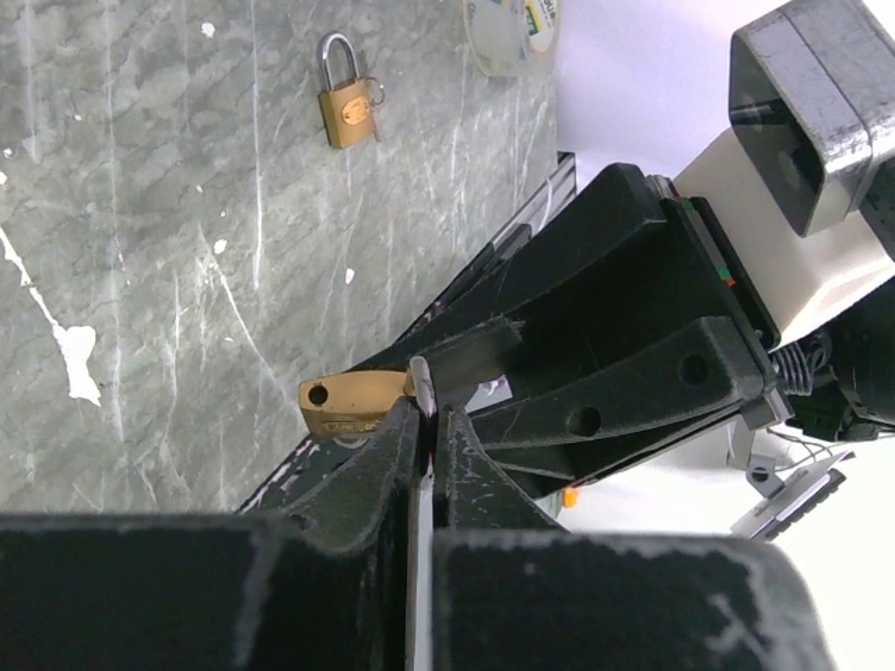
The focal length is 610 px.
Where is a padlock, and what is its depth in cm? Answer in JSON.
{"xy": [348, 105], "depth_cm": 34.0}
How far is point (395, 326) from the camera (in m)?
0.445
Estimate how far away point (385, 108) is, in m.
0.393
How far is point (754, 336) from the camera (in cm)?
15.4
